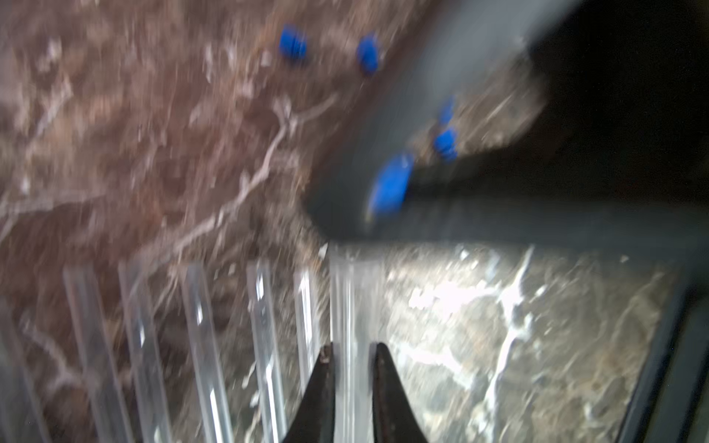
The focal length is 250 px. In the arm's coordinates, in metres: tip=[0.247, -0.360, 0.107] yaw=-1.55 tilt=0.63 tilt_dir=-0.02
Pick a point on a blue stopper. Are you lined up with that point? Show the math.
Blue stopper: pixel (294, 47)
Where the gripper would land if it went straight down: (345, 307)
Error right in the picture: about -0.044 m
Error up in the picture: about 0.202 m
Picture right, in the arm's axes = (cos(yaw), sin(yaw)) = (cos(-1.55), sin(-1.55)) = (0.021, -1.000)
Picture up, in the arm's axes = (-sin(yaw), cos(yaw)) = (1.000, 0.021)
Move = error right * picture right + error up * picture up = -0.044 * (0.021, -1.000) + 0.202 * (1.000, 0.021) = (0.201, 0.048) m
Goal = tip + move = (0.247, -0.360) + (0.201, 0.048) = (0.448, -0.312) m
Distance to move = sqrt(0.201^2 + 0.048^2) = 0.207 m
Lined up (within 0.02 m)? 0.207 >= 0.02, so no
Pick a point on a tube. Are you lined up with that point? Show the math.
Tube: pixel (271, 402)
Where the gripper would land if it went straight down: (345, 307)
Error right in the picture: about -0.053 m
Error up in the picture: about -0.061 m
Picture right, in the arm's axes = (cos(yaw), sin(yaw)) = (cos(-1.55), sin(-1.55)) = (0.021, -1.000)
Picture up, in the arm's axes = (-sin(yaw), cos(yaw)) = (1.000, 0.021)
Move = error right * picture right + error up * picture up = -0.053 * (0.021, -1.000) + (-0.061) * (1.000, 0.021) = (-0.062, 0.052) m
Goal = tip + move = (0.247, -0.360) + (-0.062, 0.052) = (0.185, -0.308) m
Distance to move = sqrt((-0.062)^2 + 0.052^2) = 0.081 m
Lined up (within 0.02 m)? 0.081 >= 0.02, so no
